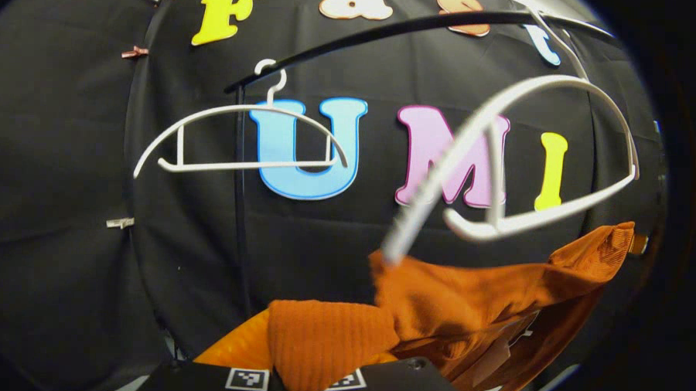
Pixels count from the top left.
estimated 3D distance, the spot at pixel (x=197, y=338) to the spot at pixel (x=280, y=70) (mm):
1135
depth at the spot at pixel (x=295, y=59) (mm):
280
closest between the spot at pixel (x=187, y=188) and the spot at pixel (x=280, y=70):
spot at pixel (x=280, y=70)
estimated 3D distance, the spot at pixel (x=278, y=247) to the spot at pixel (x=187, y=188) (mm):
372
